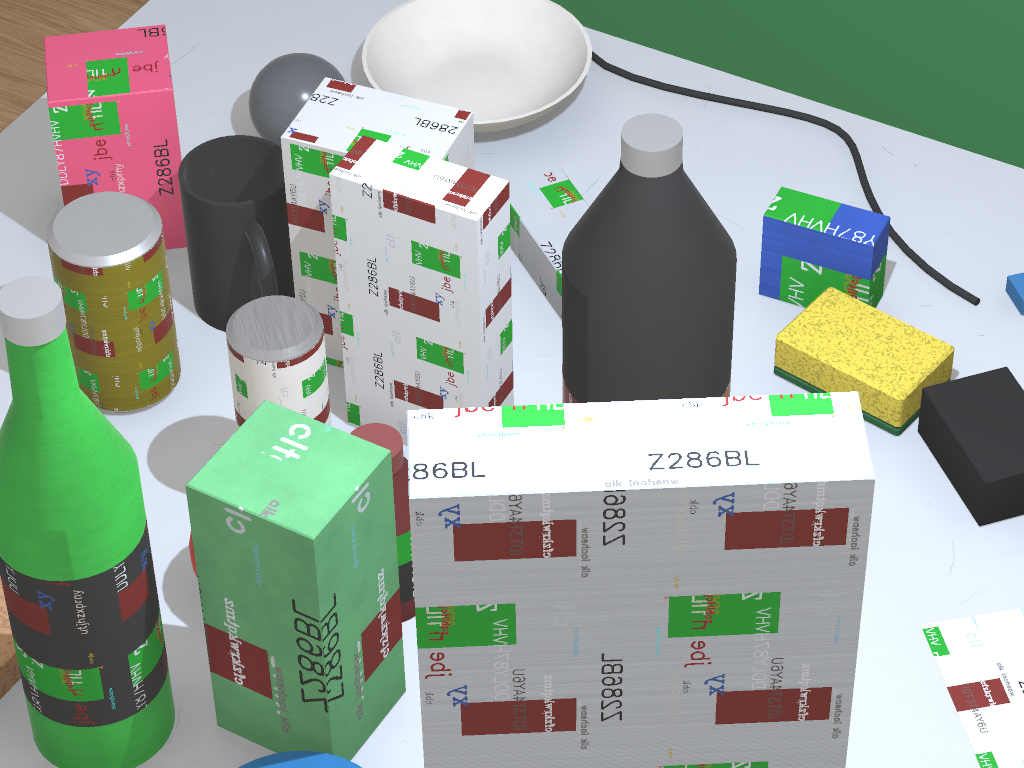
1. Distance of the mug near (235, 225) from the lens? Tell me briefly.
5.5 ft or so.
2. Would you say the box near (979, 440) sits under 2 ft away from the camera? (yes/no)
No.
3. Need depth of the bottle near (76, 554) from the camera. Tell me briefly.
It's roughly 4.5 ft from the lens.
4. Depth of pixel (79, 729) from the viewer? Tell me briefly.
Around 4.8 ft.
